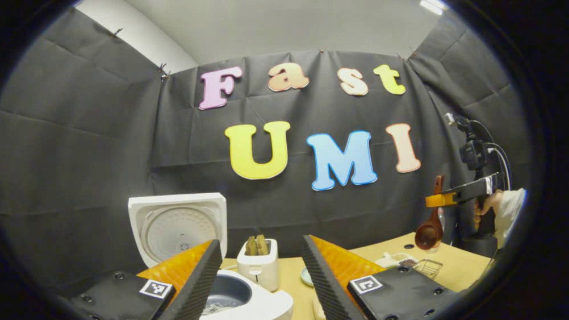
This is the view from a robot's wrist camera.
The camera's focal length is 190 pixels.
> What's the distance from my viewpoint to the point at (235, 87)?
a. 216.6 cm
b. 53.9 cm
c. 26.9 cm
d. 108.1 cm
d.
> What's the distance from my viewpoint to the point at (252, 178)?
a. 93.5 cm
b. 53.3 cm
a.
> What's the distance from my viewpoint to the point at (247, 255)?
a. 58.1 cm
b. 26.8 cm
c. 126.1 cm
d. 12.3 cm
a.
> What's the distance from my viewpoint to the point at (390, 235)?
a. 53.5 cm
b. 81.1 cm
b.
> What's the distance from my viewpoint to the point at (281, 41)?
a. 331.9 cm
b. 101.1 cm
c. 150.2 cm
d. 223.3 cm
d.
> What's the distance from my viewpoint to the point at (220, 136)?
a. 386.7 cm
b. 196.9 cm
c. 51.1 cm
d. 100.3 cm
d.
